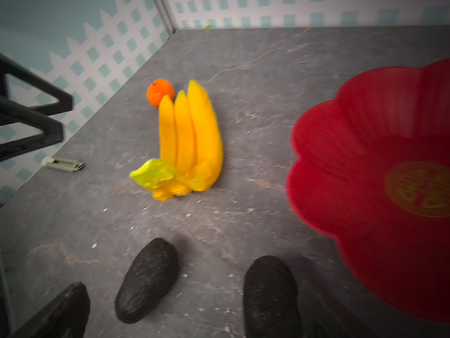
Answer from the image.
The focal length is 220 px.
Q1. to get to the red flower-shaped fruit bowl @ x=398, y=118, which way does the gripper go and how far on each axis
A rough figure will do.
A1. Right 25 centimetres, then up 2 centimetres, then forward 20 centimetres

